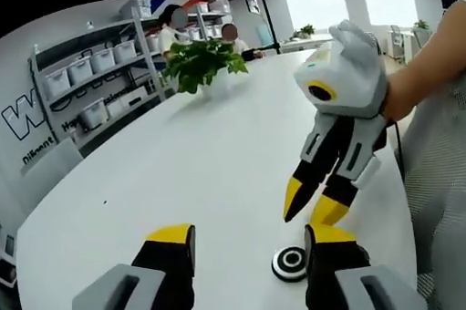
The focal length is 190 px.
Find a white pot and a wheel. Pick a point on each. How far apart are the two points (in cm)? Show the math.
White pot: pixel (218, 88), depth ≈ 80.9 cm
Wheel: pixel (289, 262), depth ≈ 16.5 cm
Gap in the image plane ≈ 39.9 cm
Depth gap = 80.9 − 16.5 = 64.4 cm
Total distance = √(gap in the image plane² + depth gap²) = √(39.9² + 64.4²) = 75.8 cm
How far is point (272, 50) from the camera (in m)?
1.946
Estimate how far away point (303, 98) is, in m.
0.596
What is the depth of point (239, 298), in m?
0.152
